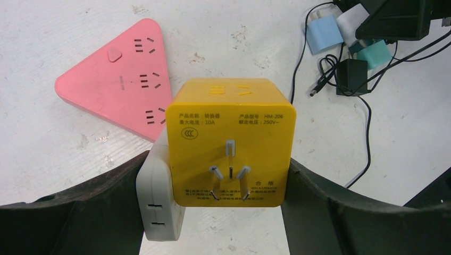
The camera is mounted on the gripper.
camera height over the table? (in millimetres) The camera is at 305 millimetres.
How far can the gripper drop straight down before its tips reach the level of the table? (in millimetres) The drop is 156 millimetres.
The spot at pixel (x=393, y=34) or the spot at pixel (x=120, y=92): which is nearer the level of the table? The spot at pixel (x=120, y=92) is lower.
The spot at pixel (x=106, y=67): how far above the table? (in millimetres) Its height is 42 millimetres.
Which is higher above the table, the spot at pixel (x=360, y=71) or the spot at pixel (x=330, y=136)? The spot at pixel (x=360, y=71) is higher.
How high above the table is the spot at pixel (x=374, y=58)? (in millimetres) Its height is 26 millimetres.
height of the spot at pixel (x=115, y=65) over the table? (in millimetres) Its height is 40 millimetres.
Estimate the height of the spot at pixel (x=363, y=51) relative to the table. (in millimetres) It's 24 millimetres up.
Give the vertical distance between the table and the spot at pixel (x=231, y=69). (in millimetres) Its height is 0 millimetres.
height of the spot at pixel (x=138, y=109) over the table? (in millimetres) Its height is 37 millimetres.
